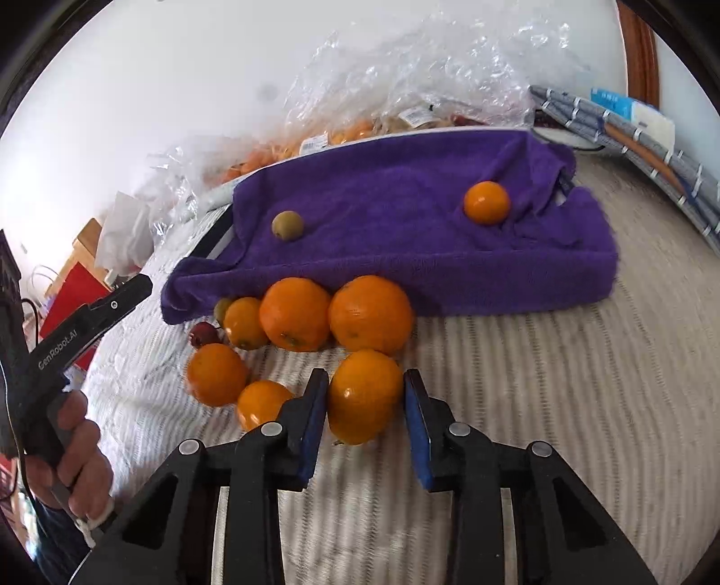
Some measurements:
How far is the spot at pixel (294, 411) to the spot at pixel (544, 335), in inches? 5.0 inches.
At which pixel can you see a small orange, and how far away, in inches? (487, 203), 6.4 inches
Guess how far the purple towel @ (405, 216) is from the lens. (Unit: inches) 8.3 inches.
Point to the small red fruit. (203, 333)
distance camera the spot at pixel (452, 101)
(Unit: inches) 10.5 inches.
